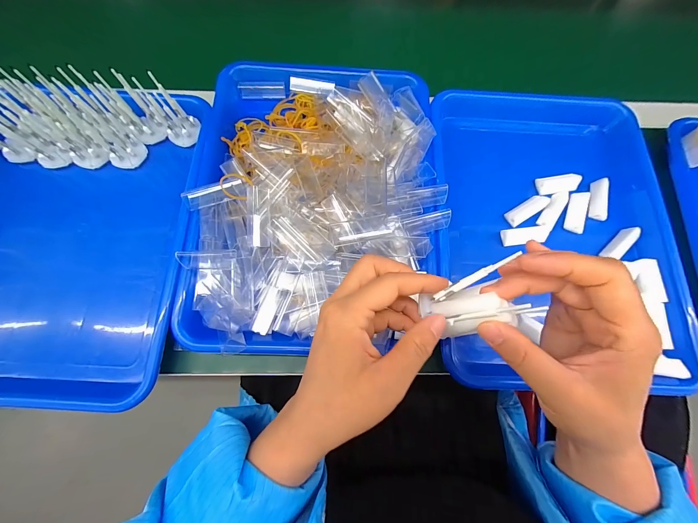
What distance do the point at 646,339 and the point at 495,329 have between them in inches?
2.71

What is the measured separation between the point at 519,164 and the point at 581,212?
8.8 centimetres

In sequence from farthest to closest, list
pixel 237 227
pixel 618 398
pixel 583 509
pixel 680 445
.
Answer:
pixel 680 445 > pixel 237 227 > pixel 583 509 > pixel 618 398

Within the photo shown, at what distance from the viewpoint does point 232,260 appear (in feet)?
0.900

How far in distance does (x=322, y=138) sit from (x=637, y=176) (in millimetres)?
360

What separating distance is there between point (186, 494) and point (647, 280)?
45.4 centimetres

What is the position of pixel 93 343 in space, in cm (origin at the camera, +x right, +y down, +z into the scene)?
(-24.6, 7.9, 28.4)

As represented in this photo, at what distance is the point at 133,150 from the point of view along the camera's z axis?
32.9cm

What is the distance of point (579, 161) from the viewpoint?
35.9 cm

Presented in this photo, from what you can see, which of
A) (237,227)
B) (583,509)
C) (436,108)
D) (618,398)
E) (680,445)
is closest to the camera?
(618,398)

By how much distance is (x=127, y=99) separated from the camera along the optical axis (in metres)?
0.314

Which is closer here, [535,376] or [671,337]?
[535,376]

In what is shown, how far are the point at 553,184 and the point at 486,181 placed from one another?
0.071 meters

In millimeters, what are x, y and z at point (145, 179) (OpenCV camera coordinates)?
(-234, -94, 339)

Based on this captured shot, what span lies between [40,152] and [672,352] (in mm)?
677

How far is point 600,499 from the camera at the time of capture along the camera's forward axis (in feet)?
0.627

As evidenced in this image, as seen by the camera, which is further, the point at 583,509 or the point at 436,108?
the point at 436,108

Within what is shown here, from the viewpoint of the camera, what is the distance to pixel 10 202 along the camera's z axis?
32.6 cm

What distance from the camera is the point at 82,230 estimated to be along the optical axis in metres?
0.317

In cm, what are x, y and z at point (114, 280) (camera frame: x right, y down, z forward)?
(-23.8, 1.9, 29.9)

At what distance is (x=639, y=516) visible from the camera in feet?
0.601

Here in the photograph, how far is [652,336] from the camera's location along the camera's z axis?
5.99 inches

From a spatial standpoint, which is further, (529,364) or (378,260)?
(378,260)
